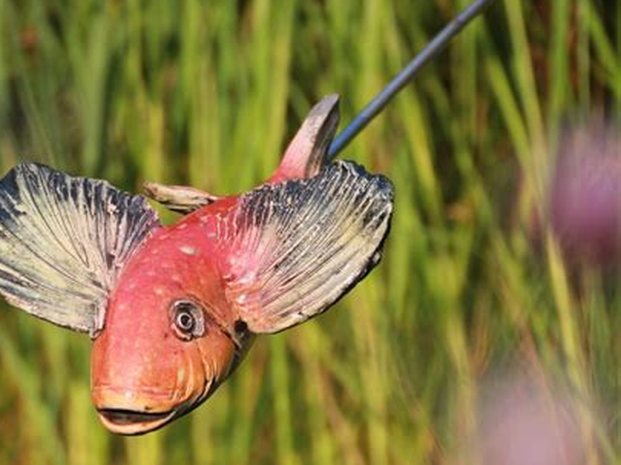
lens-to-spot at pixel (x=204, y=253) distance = 177 cm.
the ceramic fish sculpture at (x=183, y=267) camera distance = 176 cm.
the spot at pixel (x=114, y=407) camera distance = 169 cm.
